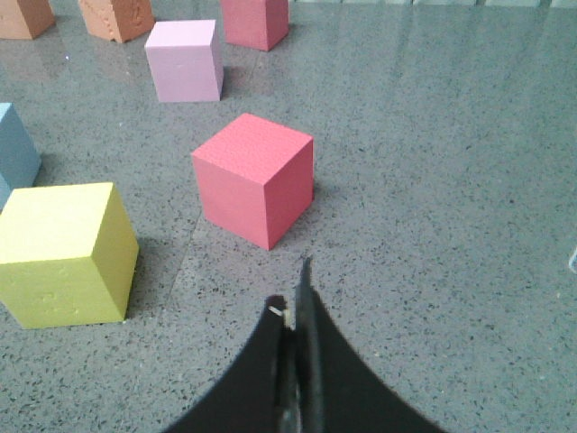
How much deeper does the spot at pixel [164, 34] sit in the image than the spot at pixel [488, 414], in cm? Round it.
21
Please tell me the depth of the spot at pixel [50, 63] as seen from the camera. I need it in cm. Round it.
53
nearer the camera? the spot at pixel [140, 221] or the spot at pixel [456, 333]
spot at pixel [456, 333]
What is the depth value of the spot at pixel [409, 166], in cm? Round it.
38
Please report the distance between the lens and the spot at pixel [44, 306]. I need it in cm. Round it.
26
